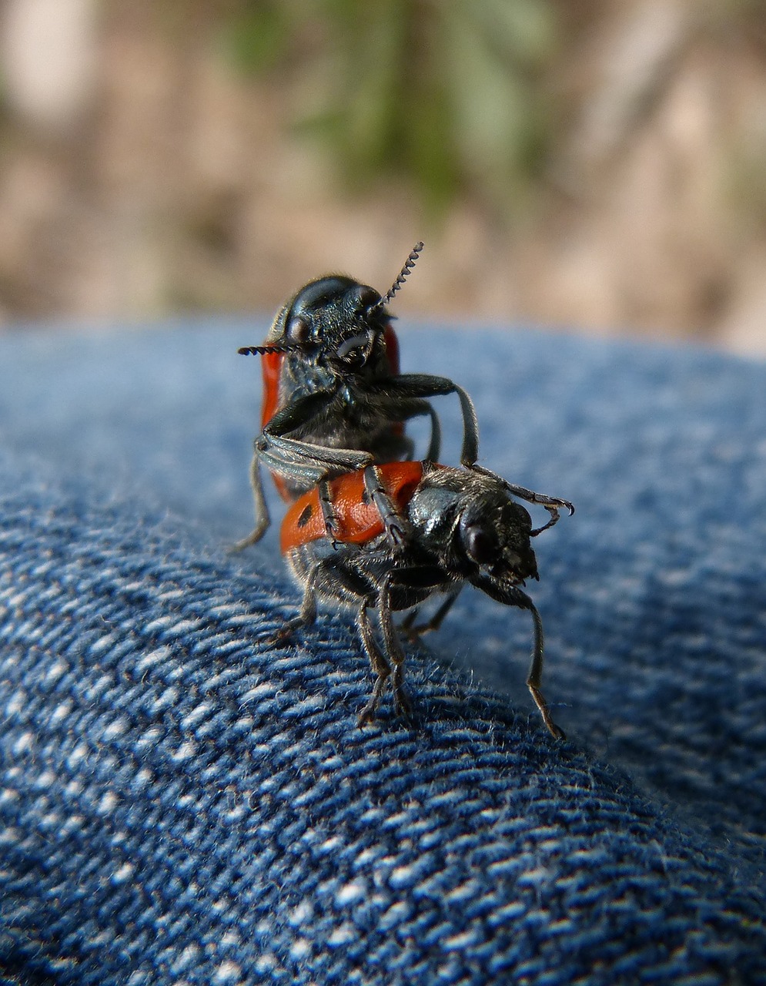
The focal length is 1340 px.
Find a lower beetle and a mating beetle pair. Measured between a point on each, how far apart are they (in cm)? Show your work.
Lower beetle: pixel (422, 565), depth: about 3.3 cm
Mating beetle pair: pixel (379, 481), depth: about 3.3 cm
Offset across the image: about 0.2 cm
Depth offset = 3.3 - 3.3 = 0.0 cm
Straight-line distance = sqrt(offset across the image^2 + depth offset^2) = sqrt(0.2^2 + 0.0^2) = 0.2 cm
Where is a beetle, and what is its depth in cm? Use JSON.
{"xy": [341, 394], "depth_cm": 3.8}
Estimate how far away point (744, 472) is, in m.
0.04
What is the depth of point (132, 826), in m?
0.03
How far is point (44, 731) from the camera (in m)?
0.03
